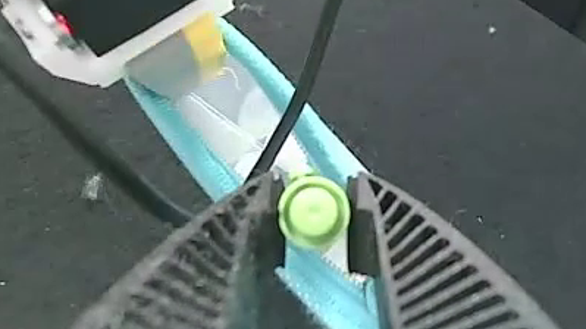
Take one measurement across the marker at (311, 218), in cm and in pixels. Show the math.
Real size ≈ 1.3 cm
Endpoints: (306, 247), (320, 176)
Size in the image = sqrt((320 - 306)^2 + (247 - 176)^2) = 72 px
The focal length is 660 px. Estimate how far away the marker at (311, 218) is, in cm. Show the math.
Depth = focal length * real size / size in the image = 660 * 1.3 / 72 = 11.9 cm
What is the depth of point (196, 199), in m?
0.348
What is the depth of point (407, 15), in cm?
48.2
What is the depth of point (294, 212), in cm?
12.1
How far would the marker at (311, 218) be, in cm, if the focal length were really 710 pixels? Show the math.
Depth = focal length * real size / size in the image = 710 * 1.3 / 72 = 12.8 cm
